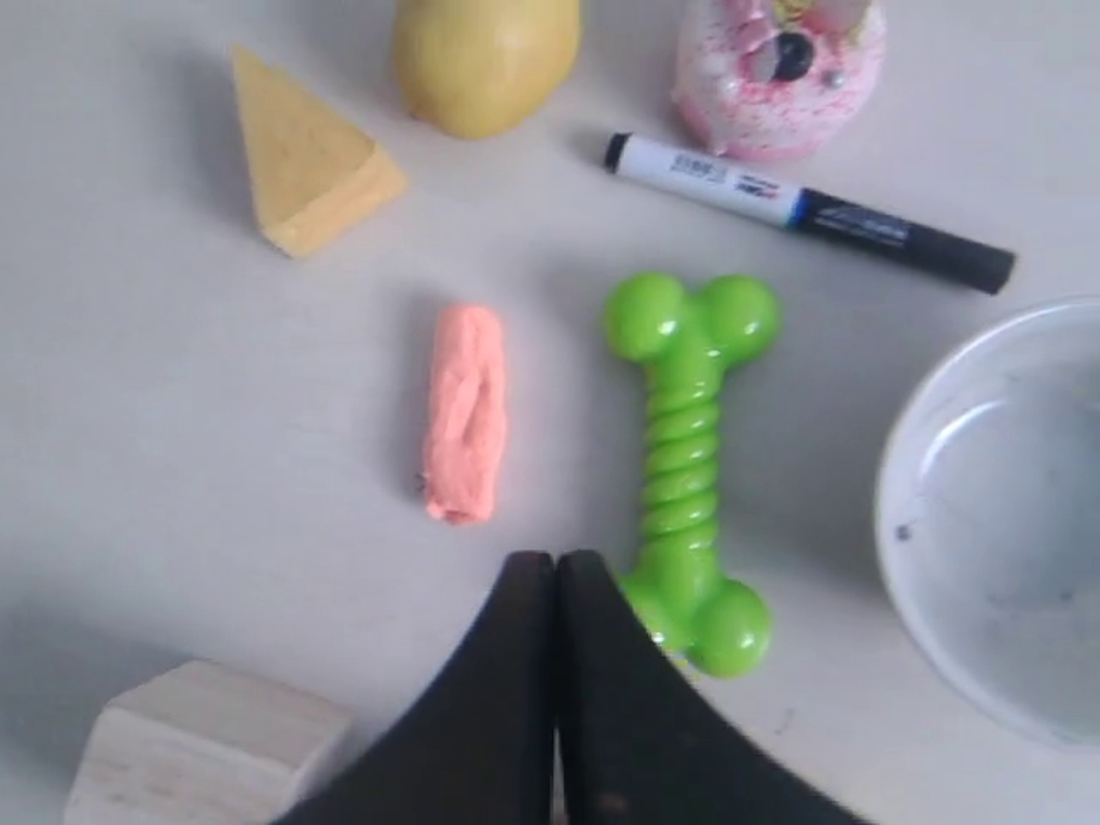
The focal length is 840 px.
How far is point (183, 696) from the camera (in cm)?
26.9
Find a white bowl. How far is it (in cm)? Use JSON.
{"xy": [987, 507], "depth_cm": 28.4}
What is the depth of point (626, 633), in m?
0.092
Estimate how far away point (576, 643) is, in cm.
9.1
